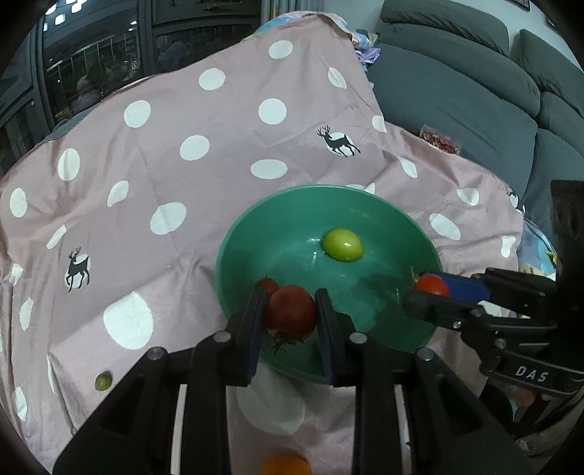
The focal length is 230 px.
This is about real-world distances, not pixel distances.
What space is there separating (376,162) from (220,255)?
42.9 cm

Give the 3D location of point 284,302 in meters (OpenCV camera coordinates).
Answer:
(-0.004, 0.030, 0.104)

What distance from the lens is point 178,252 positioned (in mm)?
280

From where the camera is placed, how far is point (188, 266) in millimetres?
233

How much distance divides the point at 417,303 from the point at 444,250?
239 millimetres

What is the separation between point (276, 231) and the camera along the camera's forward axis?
26.0 centimetres

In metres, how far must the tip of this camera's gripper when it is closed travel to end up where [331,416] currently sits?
0.116

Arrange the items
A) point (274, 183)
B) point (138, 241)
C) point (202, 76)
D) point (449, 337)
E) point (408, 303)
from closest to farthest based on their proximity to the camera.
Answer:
point (408, 303) < point (449, 337) < point (138, 241) < point (274, 183) < point (202, 76)

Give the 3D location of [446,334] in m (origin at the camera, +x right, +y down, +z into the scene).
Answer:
(0.178, 0.110, 0.196)

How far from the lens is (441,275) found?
0.133 m

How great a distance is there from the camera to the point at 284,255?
269 mm

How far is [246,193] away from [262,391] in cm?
29.3

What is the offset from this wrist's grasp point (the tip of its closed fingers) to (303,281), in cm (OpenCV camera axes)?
(1.2, 1.4, 12.4)

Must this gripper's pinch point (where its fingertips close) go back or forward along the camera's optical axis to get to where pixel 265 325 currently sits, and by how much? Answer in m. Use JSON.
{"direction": "back", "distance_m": 0.029}

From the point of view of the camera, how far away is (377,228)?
0.256m

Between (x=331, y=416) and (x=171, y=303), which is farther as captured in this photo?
(x=171, y=303)

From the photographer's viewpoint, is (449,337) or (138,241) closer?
(449,337)

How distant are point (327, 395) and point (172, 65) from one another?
52.98 inches

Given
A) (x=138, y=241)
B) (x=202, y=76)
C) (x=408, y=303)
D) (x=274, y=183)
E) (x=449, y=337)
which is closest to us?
(x=408, y=303)

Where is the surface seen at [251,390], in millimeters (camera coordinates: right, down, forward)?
(-36, 133, 162)

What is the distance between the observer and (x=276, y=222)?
254 mm

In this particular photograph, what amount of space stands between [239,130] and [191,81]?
0.637ft

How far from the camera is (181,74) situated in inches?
15.45

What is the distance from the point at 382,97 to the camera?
53.7 cm

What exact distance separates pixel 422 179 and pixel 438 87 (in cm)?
36.7

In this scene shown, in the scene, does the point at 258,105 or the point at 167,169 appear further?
the point at 258,105

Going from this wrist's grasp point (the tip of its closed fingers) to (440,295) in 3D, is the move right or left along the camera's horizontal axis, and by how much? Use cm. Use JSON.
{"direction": "right", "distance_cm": 8.9}
